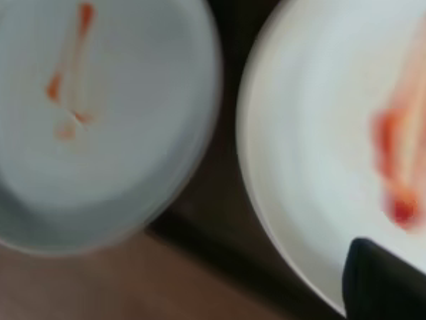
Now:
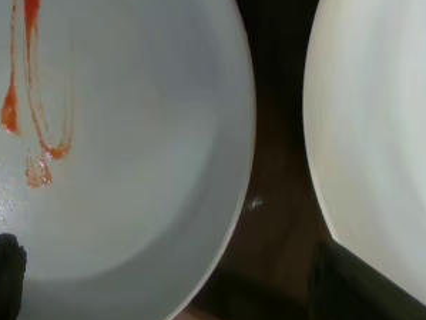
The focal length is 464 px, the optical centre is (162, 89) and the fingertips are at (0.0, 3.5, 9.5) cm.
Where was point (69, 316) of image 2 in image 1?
[68, 226]
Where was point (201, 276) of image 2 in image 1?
[159, 205]
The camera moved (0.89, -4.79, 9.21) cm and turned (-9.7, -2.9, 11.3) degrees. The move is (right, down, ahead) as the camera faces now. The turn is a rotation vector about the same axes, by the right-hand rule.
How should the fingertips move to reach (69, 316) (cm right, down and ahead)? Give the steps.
Match in image 1: (68, 226)
Lens distortion: small
Corrected for the turn = (68, 226) rotated by (9.7, 2.9, -11.3) degrees = (115, 156)
Shift in y = 156 - 316 = -160 px
Pixels from centre = 156 - 89 = 67 px
Depth = (focal length * move down - pixels from centre * move ahead) / shift = (464 * (-4.79) - 67 * 9.21) / (-160) = (-2222.56 - 617.07) / (-160) = -2839.63 / (-160) = 17.7 cm
Right of the camera = (x - centre x) * depth / focal length = (69 - 162) * 17.7 / 464 = -3.5 cm
Down from the camera = (y - centre y) * depth / focal length = (316 - 89) * 17.7 / 464 = 8.7 cm
From the fingertips = (right, down, depth) - fingertips = (-3.5, 8.7, 17.7) - (0.0, 3.5, 9.5) = (-3.5, 5.2, 8.2) cm
If I closed now, would that point be between the fingertips? no
